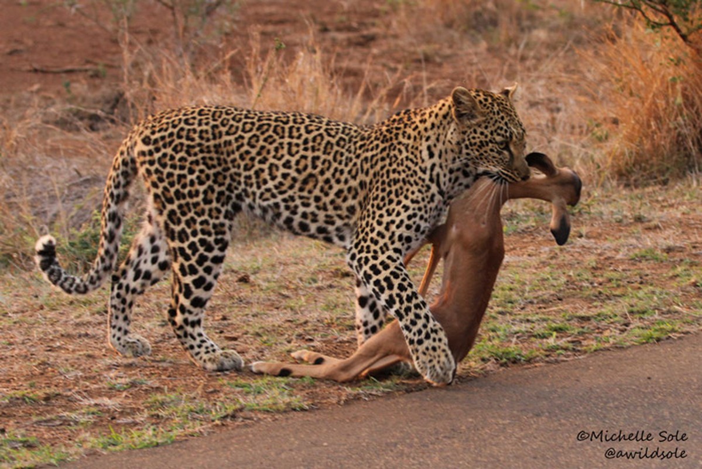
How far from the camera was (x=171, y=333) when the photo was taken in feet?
45.4

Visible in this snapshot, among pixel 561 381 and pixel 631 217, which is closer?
pixel 561 381

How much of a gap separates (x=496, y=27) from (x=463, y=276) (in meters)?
22.9

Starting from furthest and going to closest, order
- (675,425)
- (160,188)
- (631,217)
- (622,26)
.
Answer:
(622,26), (631,217), (160,188), (675,425)

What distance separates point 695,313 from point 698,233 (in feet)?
11.8

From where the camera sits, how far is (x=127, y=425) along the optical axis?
1057 centimetres

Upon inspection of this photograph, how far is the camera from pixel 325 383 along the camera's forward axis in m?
11.6

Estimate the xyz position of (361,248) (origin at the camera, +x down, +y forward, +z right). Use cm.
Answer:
(7, 1193, 5)

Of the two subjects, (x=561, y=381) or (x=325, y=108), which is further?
(x=325, y=108)

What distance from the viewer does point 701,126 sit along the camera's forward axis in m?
19.5

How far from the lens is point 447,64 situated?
102ft

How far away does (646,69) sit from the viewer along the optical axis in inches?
765

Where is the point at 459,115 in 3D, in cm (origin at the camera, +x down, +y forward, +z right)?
(-63, 1203, 57)

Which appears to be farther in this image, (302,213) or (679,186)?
(679,186)

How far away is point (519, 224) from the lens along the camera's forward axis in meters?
17.9

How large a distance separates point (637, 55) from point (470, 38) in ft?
46.8

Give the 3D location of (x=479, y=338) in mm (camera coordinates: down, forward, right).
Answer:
(590, 13008, 728)

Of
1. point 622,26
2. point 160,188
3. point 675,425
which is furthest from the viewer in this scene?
point 622,26

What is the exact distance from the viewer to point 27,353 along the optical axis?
1299 cm

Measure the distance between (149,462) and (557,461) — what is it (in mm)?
1717

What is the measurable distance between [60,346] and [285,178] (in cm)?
174

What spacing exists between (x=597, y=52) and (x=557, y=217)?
15.7 m

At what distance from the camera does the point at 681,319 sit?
13.1 meters
